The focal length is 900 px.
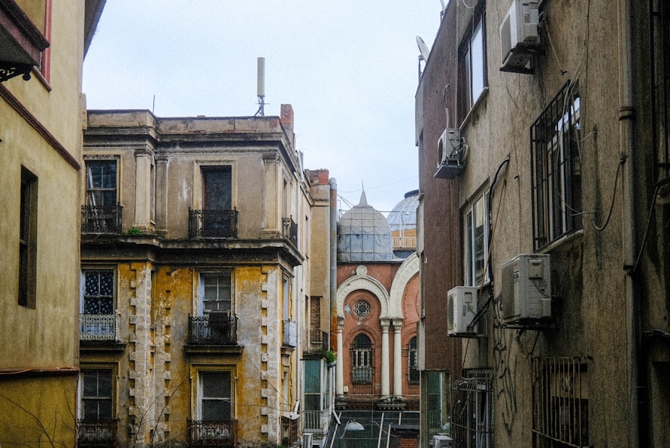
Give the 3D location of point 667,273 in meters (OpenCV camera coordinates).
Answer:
(2.15, 0.32, 5.82)

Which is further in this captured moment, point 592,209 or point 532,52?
point 532,52

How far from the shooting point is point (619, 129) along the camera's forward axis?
6489 millimetres

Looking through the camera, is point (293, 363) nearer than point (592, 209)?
No

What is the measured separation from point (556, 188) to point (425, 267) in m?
9.57

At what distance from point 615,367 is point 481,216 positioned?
6026 mm

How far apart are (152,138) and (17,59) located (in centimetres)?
2044

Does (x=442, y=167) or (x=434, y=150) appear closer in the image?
(x=442, y=167)

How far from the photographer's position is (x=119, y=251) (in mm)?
26505

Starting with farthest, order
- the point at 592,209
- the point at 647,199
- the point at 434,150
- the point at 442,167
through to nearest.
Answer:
1. the point at 434,150
2. the point at 442,167
3. the point at 592,209
4. the point at 647,199

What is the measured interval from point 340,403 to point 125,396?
17.8m

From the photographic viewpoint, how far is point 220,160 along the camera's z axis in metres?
27.7

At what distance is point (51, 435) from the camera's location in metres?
9.96

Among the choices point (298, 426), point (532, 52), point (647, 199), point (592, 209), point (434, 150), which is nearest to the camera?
point (647, 199)

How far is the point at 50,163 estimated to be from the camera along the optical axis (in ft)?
34.1

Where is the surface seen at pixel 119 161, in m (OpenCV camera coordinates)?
(-6.48, -1.88, 27.04)

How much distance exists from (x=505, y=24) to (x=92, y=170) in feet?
66.3

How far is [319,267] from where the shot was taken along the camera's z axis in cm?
3835

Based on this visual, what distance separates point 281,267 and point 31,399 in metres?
18.4

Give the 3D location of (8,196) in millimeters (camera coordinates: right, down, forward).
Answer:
(-3234, -276, 8899)

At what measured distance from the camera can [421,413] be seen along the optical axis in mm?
17934

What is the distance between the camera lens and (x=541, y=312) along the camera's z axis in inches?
324

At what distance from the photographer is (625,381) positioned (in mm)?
6437
